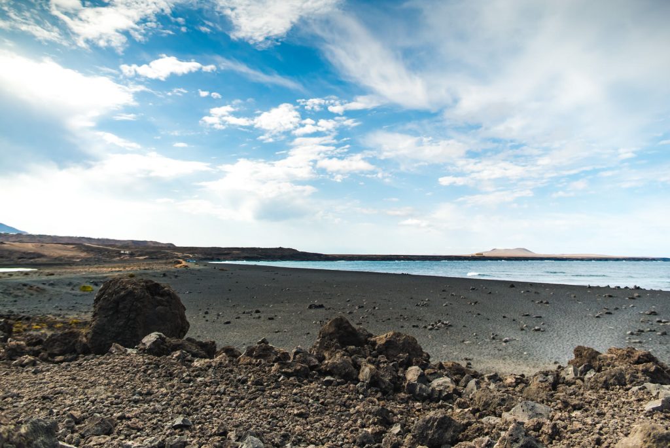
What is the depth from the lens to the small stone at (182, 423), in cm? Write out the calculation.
Edge pixels: (170, 424), (192, 423)
Actual span across the view ≈ 25.6 cm
Span in the image = √((192 − 170)² + (424 − 423)²) = 22 px
Focal length ≈ 400 px
Distance from the camera = focal length × actual span / span in the image = 400 × 25.6 / 22 = 465.5 cm
